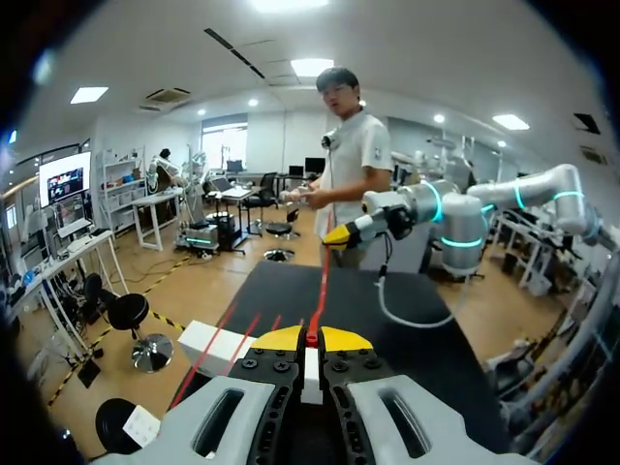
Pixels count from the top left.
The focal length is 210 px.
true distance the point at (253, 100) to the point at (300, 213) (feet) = 9
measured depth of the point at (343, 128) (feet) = 3
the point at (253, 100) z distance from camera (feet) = 11
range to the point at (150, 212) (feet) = 11
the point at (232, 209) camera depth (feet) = 14
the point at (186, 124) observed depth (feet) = 14
